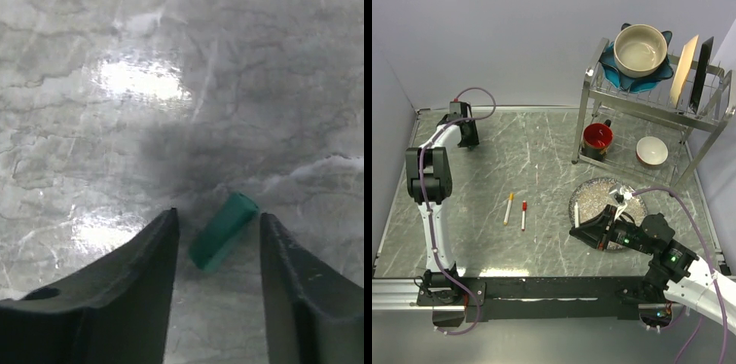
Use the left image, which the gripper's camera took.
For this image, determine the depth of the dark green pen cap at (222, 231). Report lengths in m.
Its depth is about 0.148 metres.
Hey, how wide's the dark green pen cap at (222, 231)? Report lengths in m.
About 0.012 metres.
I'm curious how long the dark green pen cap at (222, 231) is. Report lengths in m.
Maybe 0.032 metres.
